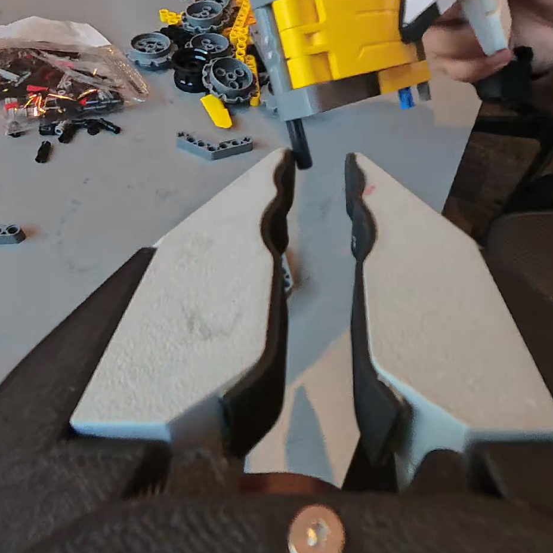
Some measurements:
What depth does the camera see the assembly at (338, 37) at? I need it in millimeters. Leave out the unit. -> 126
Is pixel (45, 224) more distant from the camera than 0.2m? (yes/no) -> yes
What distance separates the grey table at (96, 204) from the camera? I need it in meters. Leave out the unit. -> 0.293
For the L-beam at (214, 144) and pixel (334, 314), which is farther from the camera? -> L-beam at (214, 144)
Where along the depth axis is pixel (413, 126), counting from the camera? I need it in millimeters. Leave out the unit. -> 343
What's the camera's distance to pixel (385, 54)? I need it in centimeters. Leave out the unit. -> 13.7
